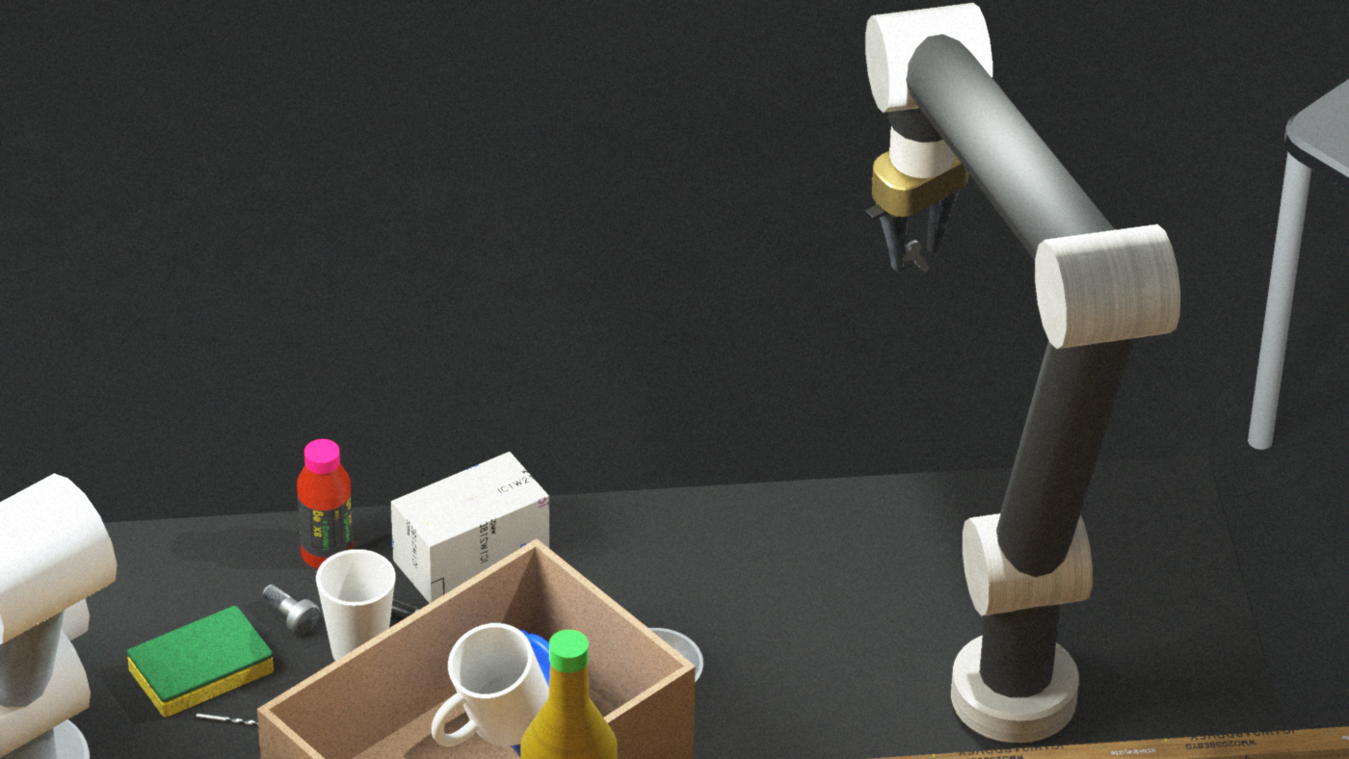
(1) distance from camera to pixel x=198, y=580?
Solution: 3.89m
(2) What's the range from the camera to the mug at x=492, y=687?
Solution: 3.67m
(3) Need depth of the sponge at x=199, y=661 from the camera.
Solution: 3.78m
(4) What's the distance to the box at x=467, y=524 from the camera position?
Solution: 3.84m
(5) Is the bottle at x=324, y=504 in excess of 5.6m from the lens? Answer yes or no.
Solution: no
(6) Next: pixel x=408, y=537 or pixel x=565, y=43, which is closer to the camera?
Solution: pixel x=408, y=537
(7) How far does the sponge at x=199, y=661 sit from the mug at x=492, y=687?
Solution: 0.28m
